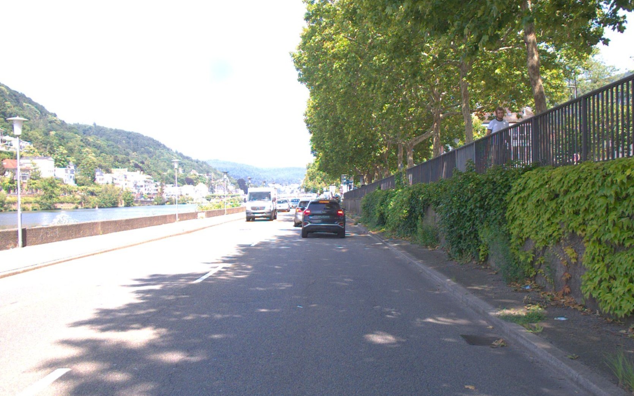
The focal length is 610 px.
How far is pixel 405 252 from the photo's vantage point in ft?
54.9

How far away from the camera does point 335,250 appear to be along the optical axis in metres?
18.7

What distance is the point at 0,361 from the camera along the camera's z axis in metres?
5.95

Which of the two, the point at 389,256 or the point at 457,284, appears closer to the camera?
the point at 457,284

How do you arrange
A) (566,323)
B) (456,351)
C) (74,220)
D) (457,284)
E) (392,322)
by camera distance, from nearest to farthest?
1. (456,351)
2. (566,323)
3. (392,322)
4. (457,284)
5. (74,220)

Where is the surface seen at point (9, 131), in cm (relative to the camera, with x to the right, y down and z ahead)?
(-960, -200, 1948)

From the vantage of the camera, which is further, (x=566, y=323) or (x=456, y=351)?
(x=566, y=323)

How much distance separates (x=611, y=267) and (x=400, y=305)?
2998 mm

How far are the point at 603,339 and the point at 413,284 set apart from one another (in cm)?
536

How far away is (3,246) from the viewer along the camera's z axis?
62.5ft

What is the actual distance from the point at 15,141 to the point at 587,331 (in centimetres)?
1835

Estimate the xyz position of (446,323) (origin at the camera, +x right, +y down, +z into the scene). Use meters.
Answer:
(1.69, 1.57, 7.96)

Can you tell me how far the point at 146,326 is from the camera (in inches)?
289

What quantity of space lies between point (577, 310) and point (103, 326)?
5.86 m

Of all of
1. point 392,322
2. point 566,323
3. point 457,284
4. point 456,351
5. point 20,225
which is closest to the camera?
point 456,351

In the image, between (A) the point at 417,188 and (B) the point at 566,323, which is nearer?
(B) the point at 566,323

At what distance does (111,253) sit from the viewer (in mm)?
18714

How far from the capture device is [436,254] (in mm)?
15442

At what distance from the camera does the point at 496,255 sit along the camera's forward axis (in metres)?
10.1

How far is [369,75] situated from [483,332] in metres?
23.5

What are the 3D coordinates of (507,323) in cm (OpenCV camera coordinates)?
(230, 145, 733)

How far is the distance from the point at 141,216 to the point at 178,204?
730cm

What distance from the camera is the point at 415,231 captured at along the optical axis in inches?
844
